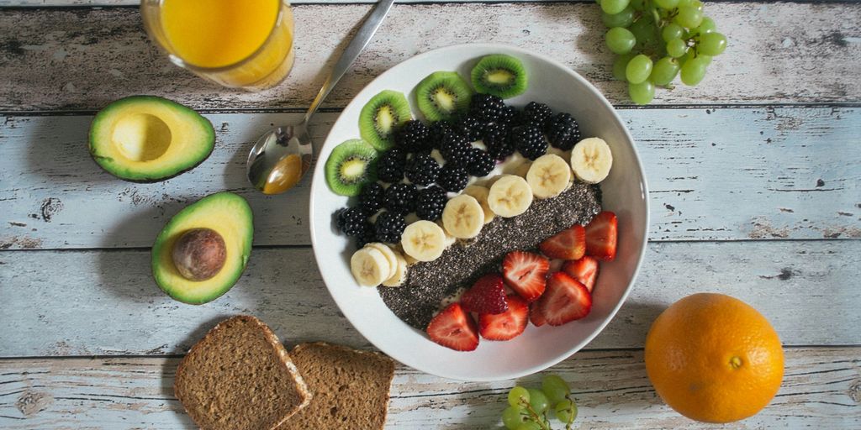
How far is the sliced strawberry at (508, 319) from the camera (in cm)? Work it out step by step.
Endpoints: (478, 318), (528, 318)
True span: about 3.4 cm
Span in the image = 528 - 478 = 50 px
Focal length: about 1050 px
Depth = focal length * true span / span in the image = 1050 * 3.4 / 50 = 71.4 cm
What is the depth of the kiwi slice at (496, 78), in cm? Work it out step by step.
Endpoints: (470, 76), (528, 76)
True span: about 3.9 cm
Span in the image = 528 - 470 = 58 px
Depth = focal length * true span / span in the image = 1050 * 3.9 / 58 = 70.6 cm
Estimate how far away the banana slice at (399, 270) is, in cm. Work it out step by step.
Endpoints: (398, 252), (385, 286)
True span: about 2.5 cm
Span in the image = sqrt((398 - 385)^2 + (286 - 252)^2) = 36 px
Depth = focal length * true span / span in the image = 1050 * 2.5 / 36 = 72.9 cm
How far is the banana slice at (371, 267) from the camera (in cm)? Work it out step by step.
Endpoints: (350, 268), (391, 268)
True span: about 2.7 cm
Span in the image = 391 - 350 = 41 px
Depth = focal length * true span / span in the image = 1050 * 2.7 / 41 = 69.1 cm
